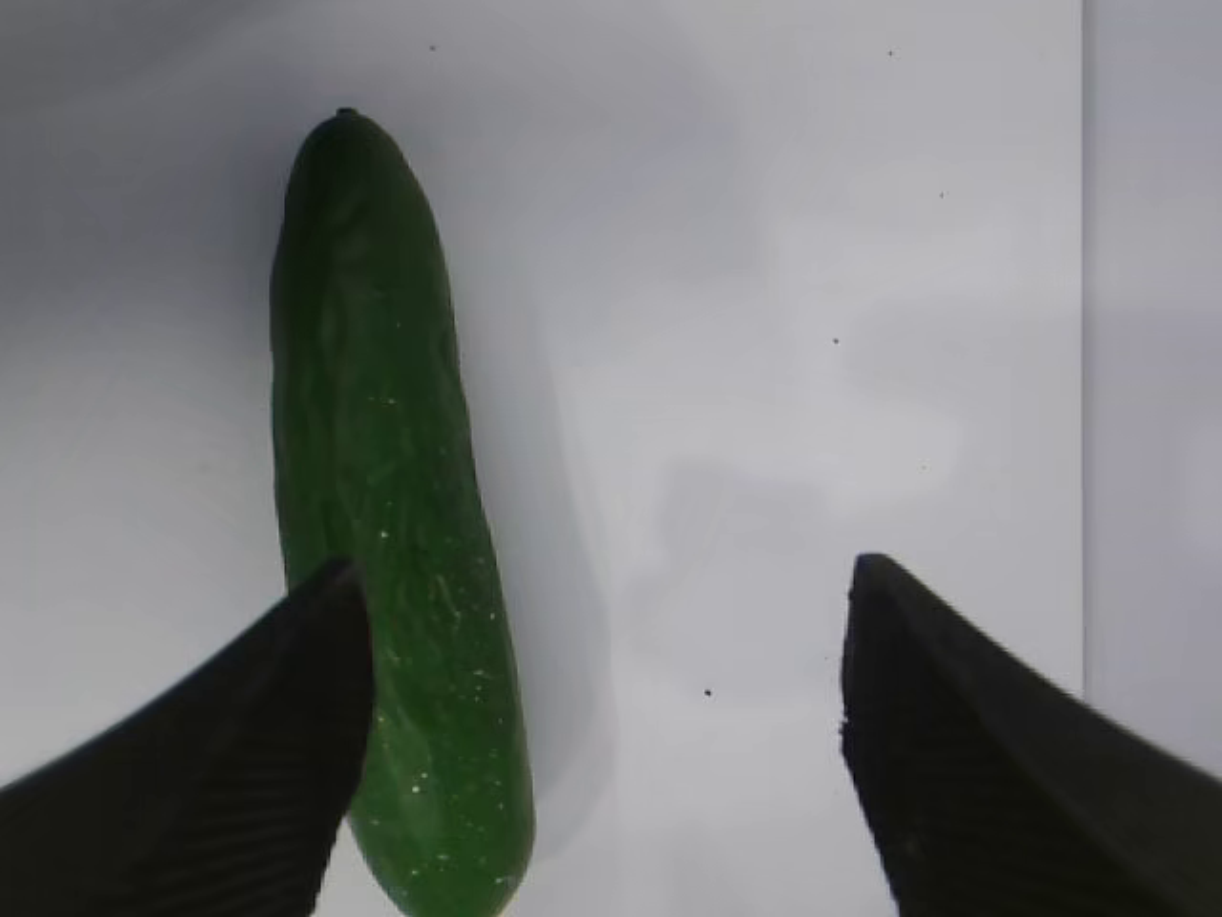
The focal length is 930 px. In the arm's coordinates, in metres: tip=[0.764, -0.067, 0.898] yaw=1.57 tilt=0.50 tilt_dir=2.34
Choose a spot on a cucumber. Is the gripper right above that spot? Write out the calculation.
Cucumber: pixel (392, 537)
Where the gripper would land: (483, 533)
Gap right in the picture ≈ -0.017 m
Gap up in the picture ≈ 0.001 m
Picture right, in the arm's axes = (cos(yaw), sin(yaw)) = (cos(1.57), sin(1.57)) = (0.001, 1.000)
Picture up, in the arm's axes = (-sin(yaw), cos(yaw)) = (-1.000, 0.001)
Move = gap right * picture right + gap up * picture up = -0.017 * (0.001, 1.000) + 0.001 * (-1.000, 0.001) = (-0.001, -0.017) m
New position = tip + move = (0.764, -0.067) + (-0.001, -0.017) = (0.763, -0.084) m
Distance to move = sqrt((-0.001)^2 + (-0.017)^2) = 0.017 m
Lined up (within 0.02 m)? 0.017 < 0.02, so yes
